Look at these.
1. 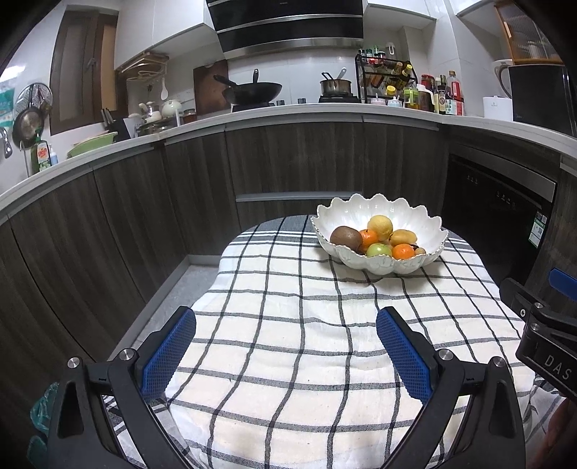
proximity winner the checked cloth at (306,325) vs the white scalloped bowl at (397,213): The checked cloth.
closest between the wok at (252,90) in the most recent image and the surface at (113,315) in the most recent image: The surface at (113,315) in the most recent image.
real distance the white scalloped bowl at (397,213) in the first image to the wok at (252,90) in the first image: 0.908m.
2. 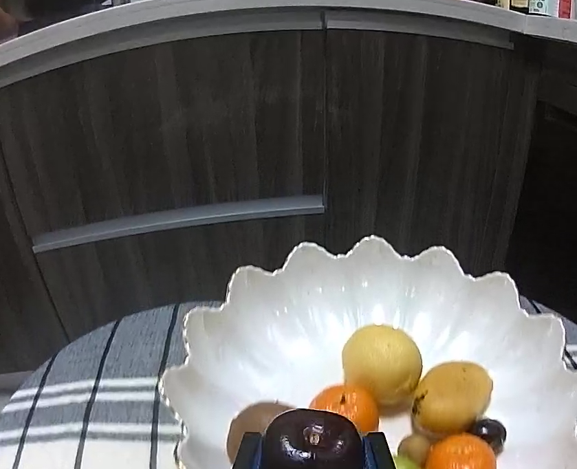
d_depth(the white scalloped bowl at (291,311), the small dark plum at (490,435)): 0.121m.
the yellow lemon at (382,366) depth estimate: 0.263m.
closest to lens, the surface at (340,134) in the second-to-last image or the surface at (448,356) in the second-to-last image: The surface at (448,356) in the second-to-last image.
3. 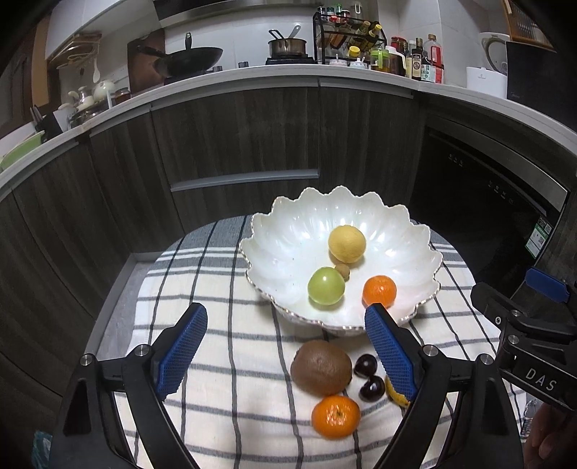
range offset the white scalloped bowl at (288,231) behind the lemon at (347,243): 0.069m.
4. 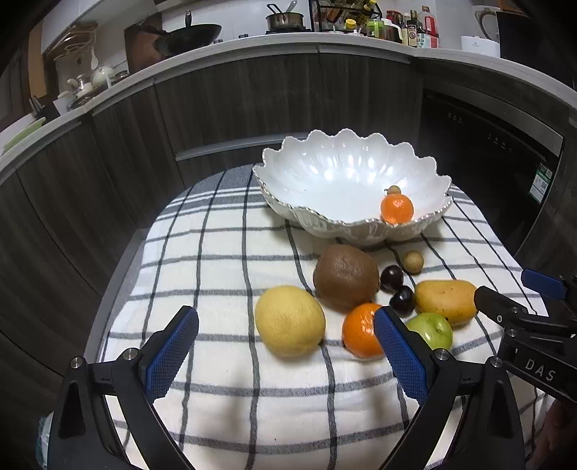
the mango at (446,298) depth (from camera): 0.164m.
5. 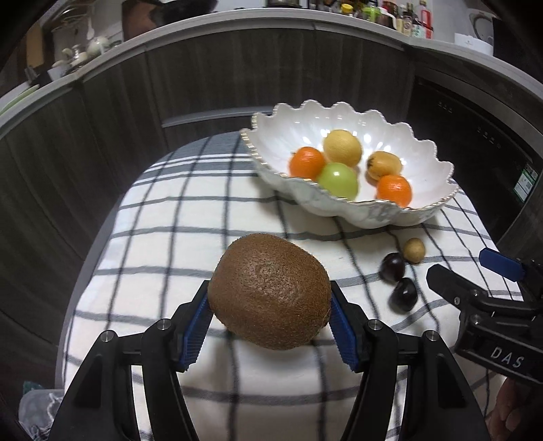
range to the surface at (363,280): 0.173m.
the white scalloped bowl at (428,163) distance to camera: 0.232m.
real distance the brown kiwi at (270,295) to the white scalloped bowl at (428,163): 0.307m.
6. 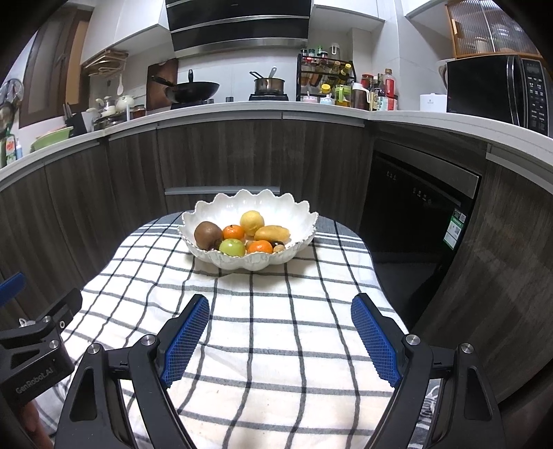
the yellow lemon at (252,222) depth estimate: 0.439m.
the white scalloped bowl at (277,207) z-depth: 0.531m.
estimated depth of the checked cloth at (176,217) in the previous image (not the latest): 0.230m.
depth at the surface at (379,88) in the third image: 0.571m.
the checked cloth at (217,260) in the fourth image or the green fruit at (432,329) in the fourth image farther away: The checked cloth.
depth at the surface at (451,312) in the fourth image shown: 0.156m.
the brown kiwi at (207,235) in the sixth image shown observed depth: 0.388m.
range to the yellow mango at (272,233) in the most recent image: 0.422m.
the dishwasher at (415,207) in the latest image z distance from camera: 0.524m.
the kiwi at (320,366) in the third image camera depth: 0.186m.
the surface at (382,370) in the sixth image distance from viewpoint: 0.068m.
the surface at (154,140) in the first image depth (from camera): 0.869m.
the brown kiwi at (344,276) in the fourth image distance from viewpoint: 0.183m.
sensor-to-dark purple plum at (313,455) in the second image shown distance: 0.096m.
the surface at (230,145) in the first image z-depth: 0.897m.
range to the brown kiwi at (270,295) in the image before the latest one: 0.083m.
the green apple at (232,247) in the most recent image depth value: 0.367m.
